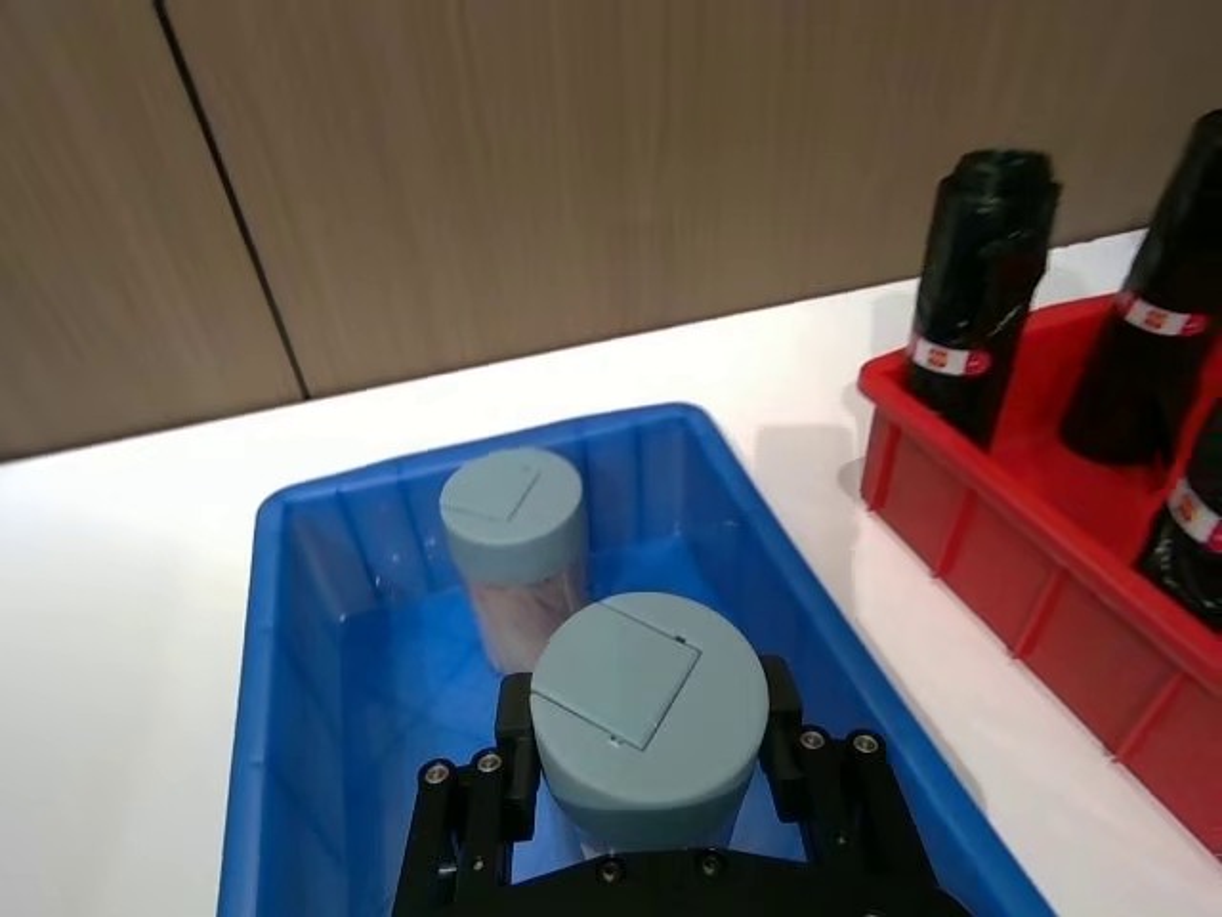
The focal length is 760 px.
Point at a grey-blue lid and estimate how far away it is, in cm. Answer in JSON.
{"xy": [510, 505], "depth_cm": 24.8}
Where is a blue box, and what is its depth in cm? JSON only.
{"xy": [371, 682], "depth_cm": 28.9}
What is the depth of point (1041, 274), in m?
0.27
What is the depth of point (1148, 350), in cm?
32.1
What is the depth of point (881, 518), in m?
0.36
